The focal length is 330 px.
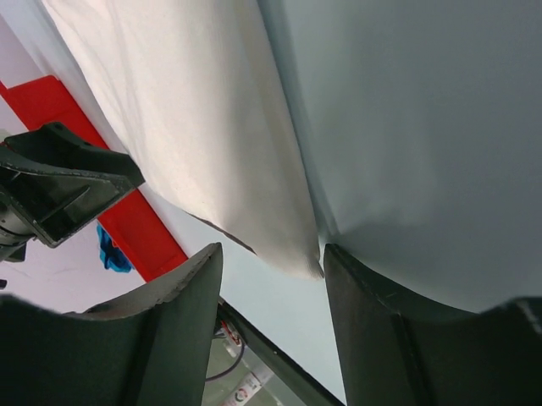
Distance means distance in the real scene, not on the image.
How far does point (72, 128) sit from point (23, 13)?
152mm

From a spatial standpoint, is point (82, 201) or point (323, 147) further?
point (82, 201)

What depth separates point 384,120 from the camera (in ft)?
0.338

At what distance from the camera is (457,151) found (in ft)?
0.296

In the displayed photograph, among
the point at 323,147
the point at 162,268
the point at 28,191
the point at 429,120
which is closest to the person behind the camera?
the point at 429,120

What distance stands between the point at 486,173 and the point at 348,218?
2.57 inches

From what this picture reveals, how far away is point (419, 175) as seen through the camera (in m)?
0.105

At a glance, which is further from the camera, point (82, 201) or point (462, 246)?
point (82, 201)

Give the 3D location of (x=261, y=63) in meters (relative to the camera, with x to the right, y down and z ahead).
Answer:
(-0.002, -0.055, 0.122)

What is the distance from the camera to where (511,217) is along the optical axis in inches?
3.52

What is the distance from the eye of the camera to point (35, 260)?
2.438 feet

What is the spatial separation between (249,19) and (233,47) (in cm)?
1.1

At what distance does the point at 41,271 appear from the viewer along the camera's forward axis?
0.752 metres

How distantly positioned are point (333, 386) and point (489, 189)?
28.7 centimetres

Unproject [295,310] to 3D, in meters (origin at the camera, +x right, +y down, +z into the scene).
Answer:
(0.024, 0.082, 0.269)

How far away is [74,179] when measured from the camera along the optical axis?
27.4 centimetres

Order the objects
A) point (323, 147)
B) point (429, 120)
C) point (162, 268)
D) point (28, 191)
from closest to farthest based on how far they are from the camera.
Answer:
1. point (429, 120)
2. point (323, 147)
3. point (28, 191)
4. point (162, 268)

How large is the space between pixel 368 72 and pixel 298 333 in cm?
25.6

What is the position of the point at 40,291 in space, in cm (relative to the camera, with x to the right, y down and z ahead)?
(-51.6, 18.5, 75.5)

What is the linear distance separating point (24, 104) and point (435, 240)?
21.73 inches

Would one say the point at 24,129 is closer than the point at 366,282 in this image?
No

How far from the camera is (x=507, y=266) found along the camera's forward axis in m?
0.099

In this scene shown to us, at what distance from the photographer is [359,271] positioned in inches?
4.18
